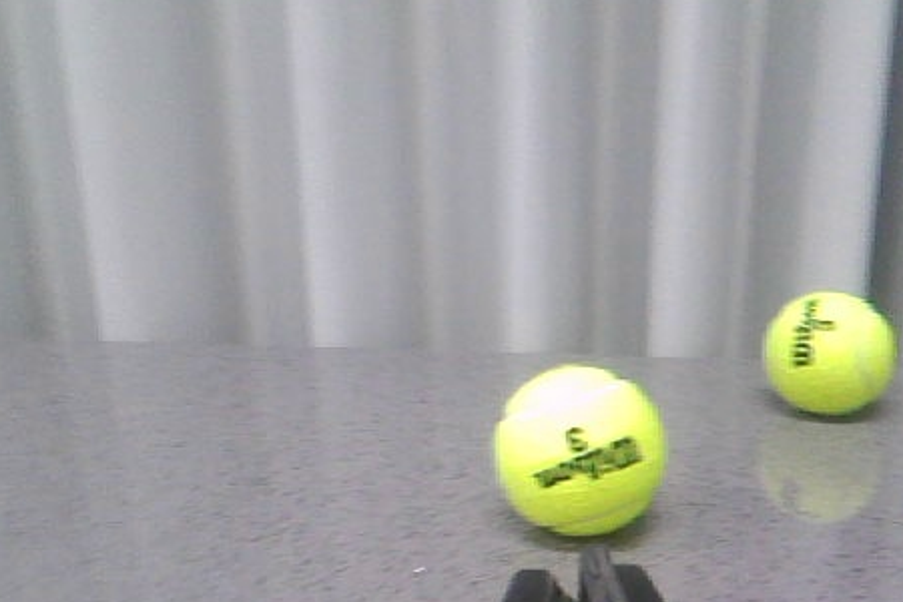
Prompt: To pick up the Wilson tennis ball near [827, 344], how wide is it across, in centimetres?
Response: 6.9 cm

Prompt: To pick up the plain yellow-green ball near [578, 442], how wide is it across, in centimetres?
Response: 6.6 cm

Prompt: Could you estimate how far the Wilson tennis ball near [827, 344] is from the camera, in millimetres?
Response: 517 mm

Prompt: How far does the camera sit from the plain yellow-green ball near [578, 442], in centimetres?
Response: 36.6 cm

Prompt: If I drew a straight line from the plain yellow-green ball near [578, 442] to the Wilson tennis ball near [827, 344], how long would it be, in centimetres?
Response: 20.6 cm

